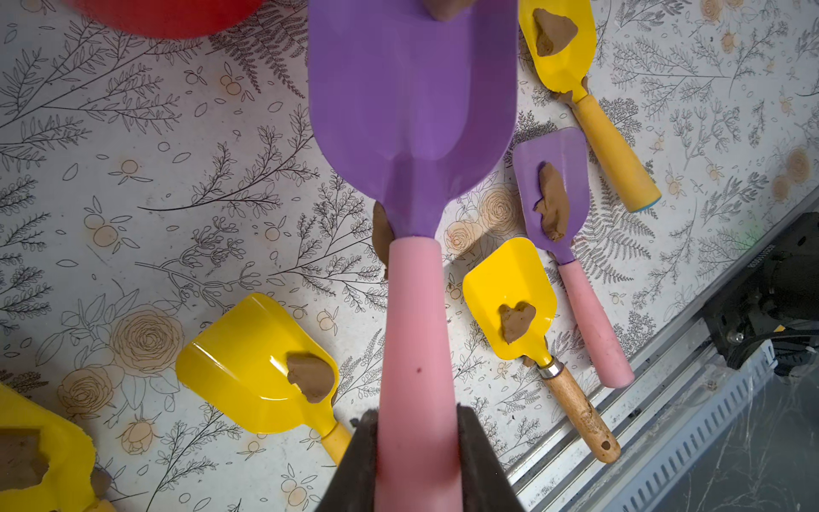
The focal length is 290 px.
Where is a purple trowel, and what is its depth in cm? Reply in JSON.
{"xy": [561, 148], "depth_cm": 23.8}
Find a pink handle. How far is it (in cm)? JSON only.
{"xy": [612, 367], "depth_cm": 23.5}
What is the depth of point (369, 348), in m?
0.217
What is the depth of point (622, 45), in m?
0.275
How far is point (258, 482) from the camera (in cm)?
19.9
